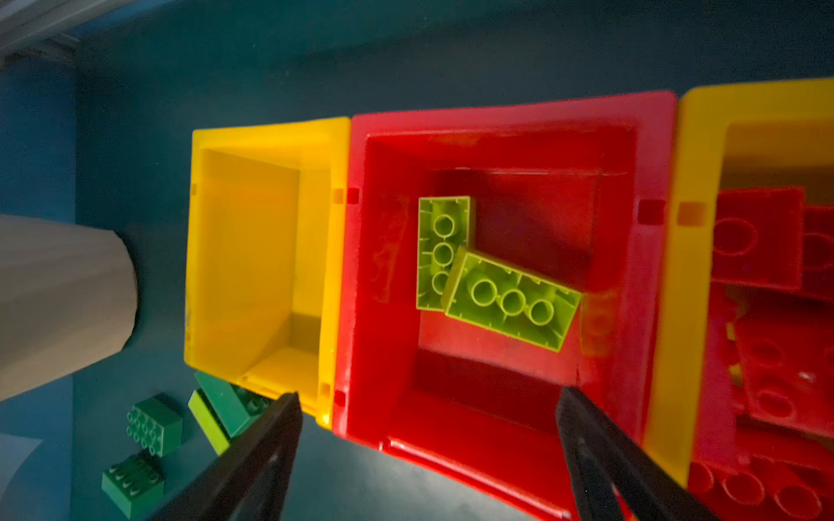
- Along the approach direction, how far must the gripper still advance to reach the red container at pixel (496, 113)?
(A) 5.8 cm
(B) 10.6 cm
(C) 35.7 cm
(D) 19.4 cm
- (A) 5.8 cm
- how should the end effector move to reach the yellow bin at pixel (691, 316), relative to itself
(A) 8.1 cm to the right / 3.0 cm up / 0.5 cm forward
(B) 8.1 cm to the left / 3.0 cm up / 0.5 cm forward
(C) 8.1 cm to the right / 3.0 cm down / 0.5 cm forward
(D) 8.1 cm to the left / 3.0 cm down / 0.5 cm forward
- (A) 8.1 cm to the right / 3.0 cm up / 0.5 cm forward
- How far must the end effector move forward until its tips are level with the red bin at pixel (388, 316)?
(A) 6.4 cm
(B) 11.9 cm
- (A) 6.4 cm
- Sideways adjustment for the red bin at pixel (388, 316)?
- 1.5 cm to the left
- The red container at pixel (496, 113) is on the left or the right of the end effector?
(A) right
(B) left
- (A) right
